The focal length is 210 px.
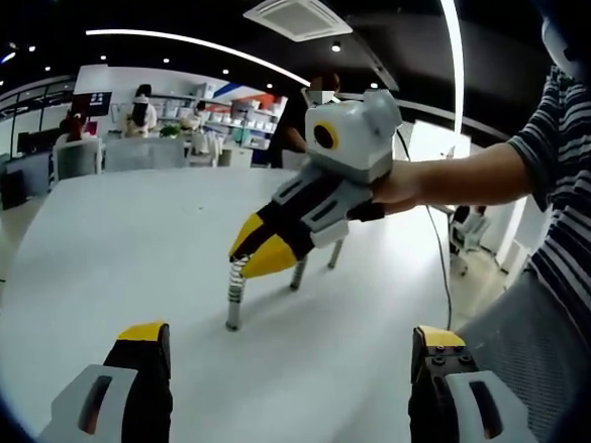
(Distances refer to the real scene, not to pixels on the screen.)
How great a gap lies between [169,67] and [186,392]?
5622 mm

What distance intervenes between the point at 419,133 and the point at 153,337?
17.776 feet

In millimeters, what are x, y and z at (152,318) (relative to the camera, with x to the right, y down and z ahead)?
(-162, 107, 183)

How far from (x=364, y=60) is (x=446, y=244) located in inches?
162.30

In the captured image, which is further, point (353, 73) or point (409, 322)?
point (353, 73)

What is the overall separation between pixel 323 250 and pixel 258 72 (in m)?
5.63

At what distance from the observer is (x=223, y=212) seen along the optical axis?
52.5 cm

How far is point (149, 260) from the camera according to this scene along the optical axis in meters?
0.27

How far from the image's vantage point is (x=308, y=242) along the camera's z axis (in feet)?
0.57

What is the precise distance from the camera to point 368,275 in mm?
373

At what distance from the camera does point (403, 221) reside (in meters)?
0.85

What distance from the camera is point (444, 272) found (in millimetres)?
441

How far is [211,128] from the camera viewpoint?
165.46 inches

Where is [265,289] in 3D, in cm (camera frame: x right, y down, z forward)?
(-4.3, 9.5, 28.8)

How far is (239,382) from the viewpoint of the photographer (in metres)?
0.15

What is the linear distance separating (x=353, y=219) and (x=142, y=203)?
21.36 inches

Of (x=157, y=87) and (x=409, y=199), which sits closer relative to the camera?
(x=409, y=199)

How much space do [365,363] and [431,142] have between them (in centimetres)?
521.8

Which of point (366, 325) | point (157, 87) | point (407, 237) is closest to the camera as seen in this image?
point (366, 325)

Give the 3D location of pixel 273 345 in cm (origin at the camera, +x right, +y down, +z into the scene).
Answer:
(-2.4, 13.1, 19.8)

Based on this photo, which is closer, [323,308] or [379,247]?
[323,308]

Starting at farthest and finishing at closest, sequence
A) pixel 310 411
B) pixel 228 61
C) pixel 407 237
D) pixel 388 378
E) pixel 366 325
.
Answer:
pixel 228 61 → pixel 407 237 → pixel 366 325 → pixel 388 378 → pixel 310 411

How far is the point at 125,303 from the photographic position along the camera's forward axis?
184 mm
